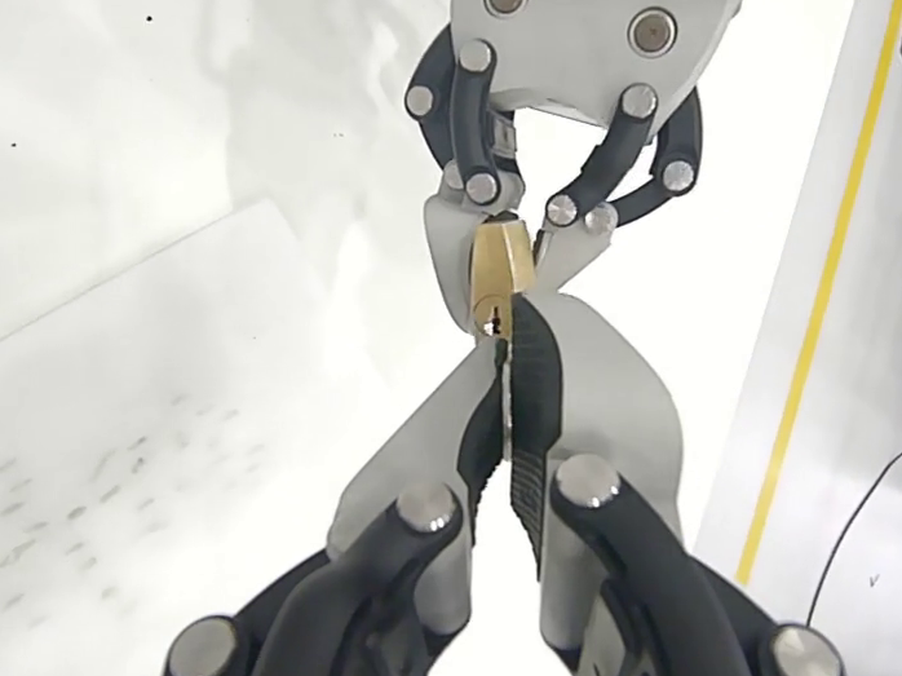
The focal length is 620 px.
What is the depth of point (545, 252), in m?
0.202
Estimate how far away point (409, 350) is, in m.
0.346
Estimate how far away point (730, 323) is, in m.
0.522
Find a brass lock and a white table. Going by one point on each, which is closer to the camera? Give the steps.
Brass lock: at (500, 270), depth: about 18.9 cm
White table: at (35, 10), depth: about 22.8 cm
Depths: 18.9 < 22.8
Closer: brass lock
